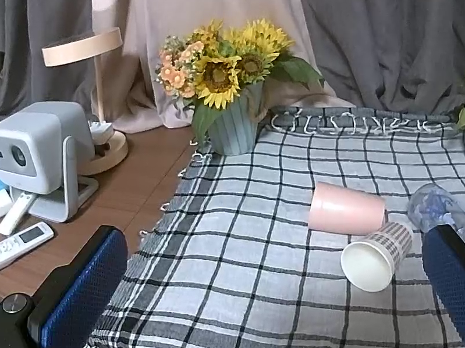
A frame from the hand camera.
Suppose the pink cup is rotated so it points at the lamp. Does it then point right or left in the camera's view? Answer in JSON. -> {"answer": "left"}
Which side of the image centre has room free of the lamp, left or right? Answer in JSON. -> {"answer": "right"}
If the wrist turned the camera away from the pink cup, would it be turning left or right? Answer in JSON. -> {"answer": "left"}
